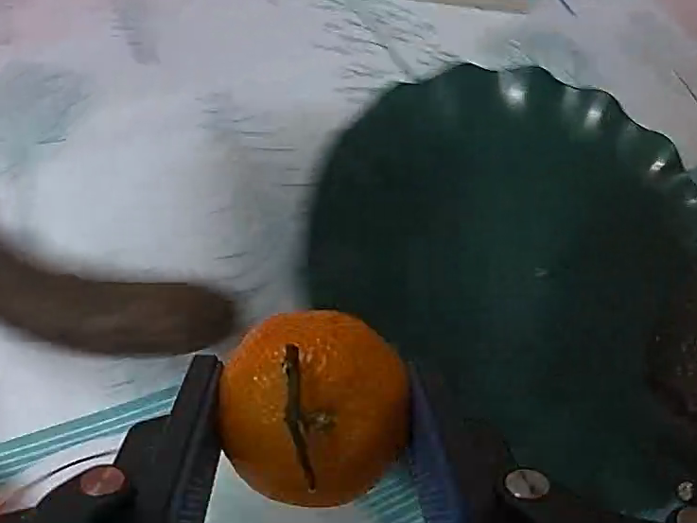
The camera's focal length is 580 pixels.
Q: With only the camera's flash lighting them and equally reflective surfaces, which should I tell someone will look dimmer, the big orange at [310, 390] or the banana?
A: the banana
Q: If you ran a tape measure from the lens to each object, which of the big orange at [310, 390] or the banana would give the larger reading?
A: the banana
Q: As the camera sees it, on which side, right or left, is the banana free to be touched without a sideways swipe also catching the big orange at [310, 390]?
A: left
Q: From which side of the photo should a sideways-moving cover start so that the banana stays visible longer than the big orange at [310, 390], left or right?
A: right
